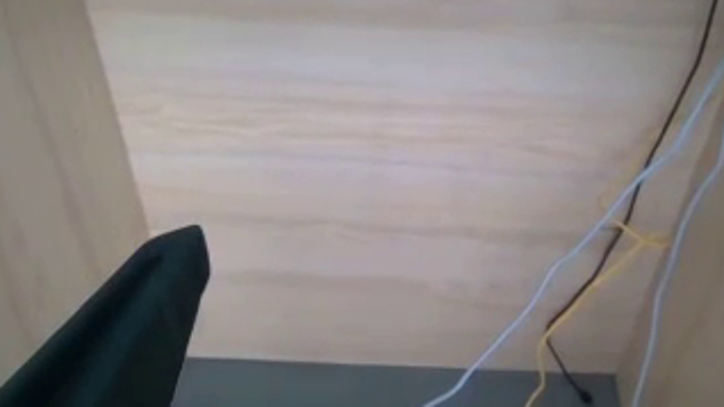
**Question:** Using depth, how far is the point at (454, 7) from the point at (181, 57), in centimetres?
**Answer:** Close to 31.8 cm.

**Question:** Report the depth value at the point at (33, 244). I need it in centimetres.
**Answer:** 81.4 cm.

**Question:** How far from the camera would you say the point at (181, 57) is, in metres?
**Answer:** 0.953 m or so.

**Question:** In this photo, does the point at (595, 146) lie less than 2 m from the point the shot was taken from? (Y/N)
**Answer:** Y.

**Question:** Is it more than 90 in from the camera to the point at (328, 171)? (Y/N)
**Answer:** N.

